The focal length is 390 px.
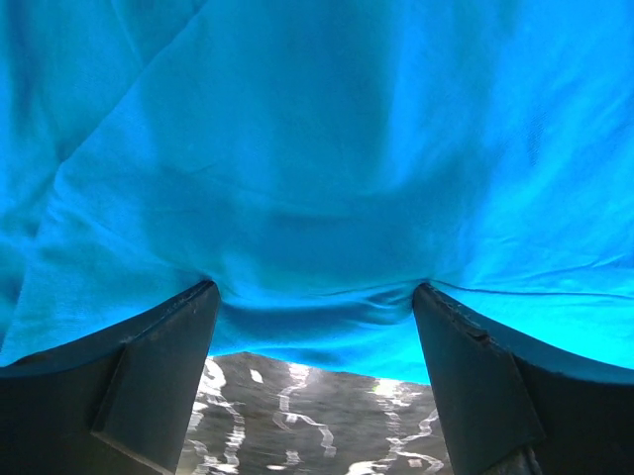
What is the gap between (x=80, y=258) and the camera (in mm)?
135

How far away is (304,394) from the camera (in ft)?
0.65

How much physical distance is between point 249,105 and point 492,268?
10.1 cm

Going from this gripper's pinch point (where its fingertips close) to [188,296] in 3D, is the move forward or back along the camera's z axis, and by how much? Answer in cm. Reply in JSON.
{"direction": "back", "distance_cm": 2.7}

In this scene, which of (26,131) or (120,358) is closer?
(120,358)

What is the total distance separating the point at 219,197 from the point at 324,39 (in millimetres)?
57

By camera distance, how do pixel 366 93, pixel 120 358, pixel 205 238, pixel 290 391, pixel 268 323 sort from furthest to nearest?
pixel 290 391 > pixel 268 323 > pixel 205 238 > pixel 366 93 > pixel 120 358

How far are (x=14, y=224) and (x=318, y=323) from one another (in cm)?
11.2

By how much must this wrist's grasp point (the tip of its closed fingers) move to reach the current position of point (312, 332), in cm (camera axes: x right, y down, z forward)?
(0.0, 1.7, 0.4)

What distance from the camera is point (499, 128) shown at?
0.376 ft

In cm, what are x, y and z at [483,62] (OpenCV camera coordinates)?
(4.5, -4.9, 10.5)

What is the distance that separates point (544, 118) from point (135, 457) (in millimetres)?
141

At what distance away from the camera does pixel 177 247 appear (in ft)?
0.44

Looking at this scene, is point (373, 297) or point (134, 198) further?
point (373, 297)

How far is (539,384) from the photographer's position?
0.07 meters

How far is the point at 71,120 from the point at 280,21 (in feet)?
0.22

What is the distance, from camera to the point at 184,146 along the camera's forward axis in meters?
0.12

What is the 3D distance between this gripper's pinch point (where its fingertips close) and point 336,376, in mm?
65

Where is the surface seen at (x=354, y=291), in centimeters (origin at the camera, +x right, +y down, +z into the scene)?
(1.3, 1.9, 14.3)

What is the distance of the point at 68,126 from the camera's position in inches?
4.45

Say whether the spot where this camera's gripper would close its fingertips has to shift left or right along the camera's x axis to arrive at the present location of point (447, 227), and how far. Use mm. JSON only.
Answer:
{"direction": "right", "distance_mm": 45}

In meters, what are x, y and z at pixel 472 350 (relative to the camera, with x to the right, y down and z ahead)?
(0.037, 0.026, 0.093)

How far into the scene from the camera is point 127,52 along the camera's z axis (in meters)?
0.10

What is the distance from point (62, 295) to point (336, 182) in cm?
11.0

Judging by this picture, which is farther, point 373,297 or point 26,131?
point 373,297

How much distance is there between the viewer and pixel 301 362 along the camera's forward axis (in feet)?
0.55

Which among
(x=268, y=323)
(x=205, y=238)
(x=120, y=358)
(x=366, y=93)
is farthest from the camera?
(x=268, y=323)
